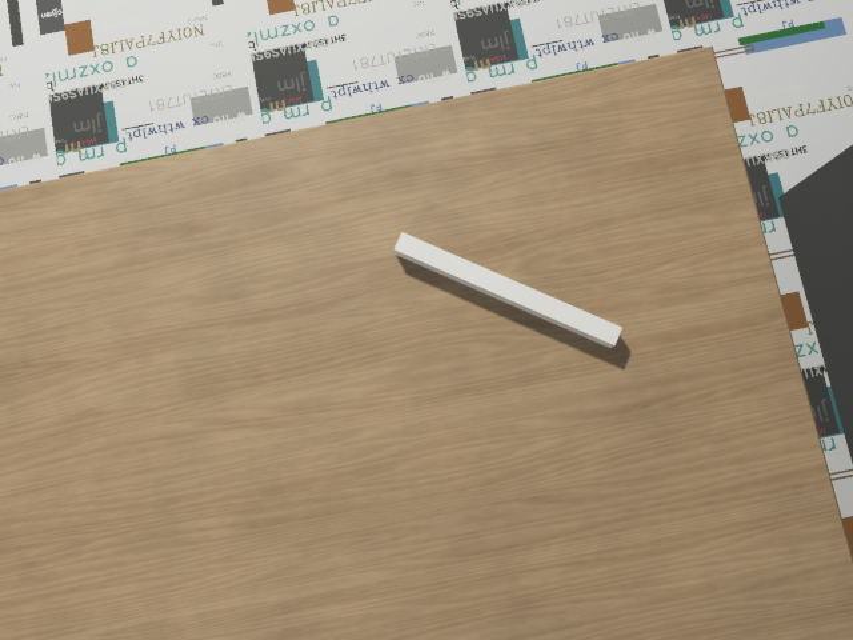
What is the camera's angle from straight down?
about 9°
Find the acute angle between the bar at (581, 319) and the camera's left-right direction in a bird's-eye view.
about 24°
